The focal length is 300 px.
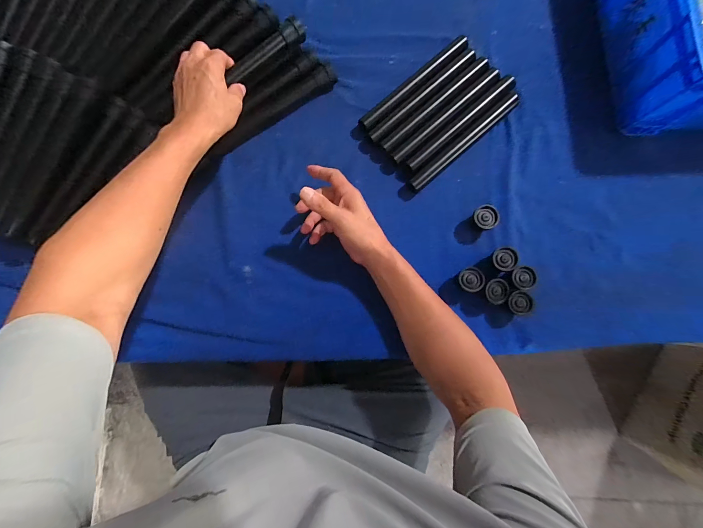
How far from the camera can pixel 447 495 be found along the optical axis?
270 millimetres

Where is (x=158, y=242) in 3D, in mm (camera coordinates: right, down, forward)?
(-216, -24, 331)

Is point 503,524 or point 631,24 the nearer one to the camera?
point 503,524

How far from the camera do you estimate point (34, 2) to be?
45.6 cm

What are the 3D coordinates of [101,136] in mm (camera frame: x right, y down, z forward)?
(-366, -187, 433)

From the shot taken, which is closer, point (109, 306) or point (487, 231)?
point (109, 306)

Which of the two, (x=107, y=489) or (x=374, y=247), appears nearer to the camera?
(x=374, y=247)

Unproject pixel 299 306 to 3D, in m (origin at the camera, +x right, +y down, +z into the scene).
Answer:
(-0.080, 0.066, 0.459)

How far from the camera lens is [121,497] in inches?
39.56

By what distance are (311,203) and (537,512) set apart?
362 mm

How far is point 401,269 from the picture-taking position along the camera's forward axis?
39.0 centimetres

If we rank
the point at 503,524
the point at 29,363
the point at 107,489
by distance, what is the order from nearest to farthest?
the point at 29,363, the point at 503,524, the point at 107,489

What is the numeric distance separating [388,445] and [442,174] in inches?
17.81

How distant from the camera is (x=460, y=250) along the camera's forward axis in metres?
0.453

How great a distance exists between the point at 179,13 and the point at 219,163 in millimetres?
222

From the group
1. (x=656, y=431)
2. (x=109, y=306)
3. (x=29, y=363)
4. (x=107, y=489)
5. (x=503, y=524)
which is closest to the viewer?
(x=29, y=363)

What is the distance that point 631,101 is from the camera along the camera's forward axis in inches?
17.64

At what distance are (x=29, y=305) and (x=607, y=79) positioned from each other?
806 mm

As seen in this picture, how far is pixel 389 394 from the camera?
514 mm

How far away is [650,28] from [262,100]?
22.38 inches

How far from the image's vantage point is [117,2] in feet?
1.473

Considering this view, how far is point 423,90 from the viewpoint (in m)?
0.464

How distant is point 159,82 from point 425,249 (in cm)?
47.7
